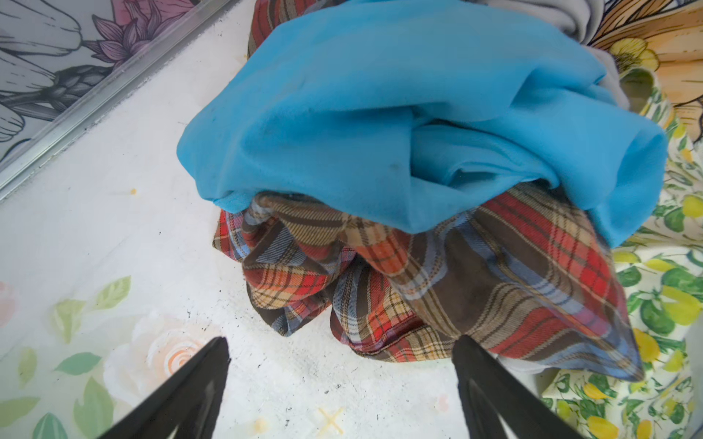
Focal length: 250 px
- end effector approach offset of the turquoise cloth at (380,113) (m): 0.03
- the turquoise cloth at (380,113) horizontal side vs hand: right
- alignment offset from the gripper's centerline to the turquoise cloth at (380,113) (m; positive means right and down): [0.01, -0.08]
